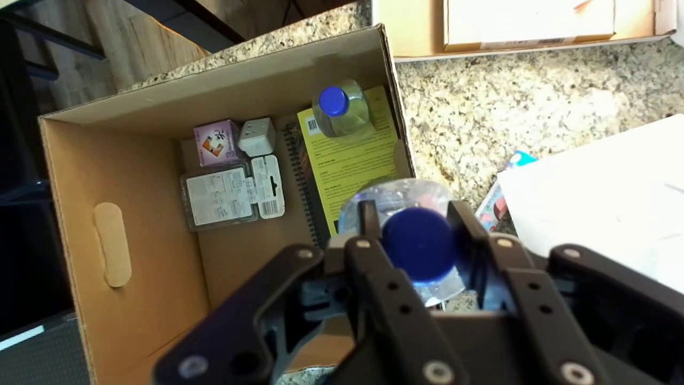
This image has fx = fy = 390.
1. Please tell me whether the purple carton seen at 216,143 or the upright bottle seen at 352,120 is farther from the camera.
The purple carton.
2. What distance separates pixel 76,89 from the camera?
1625 millimeters.
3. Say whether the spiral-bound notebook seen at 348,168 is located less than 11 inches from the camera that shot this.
No.
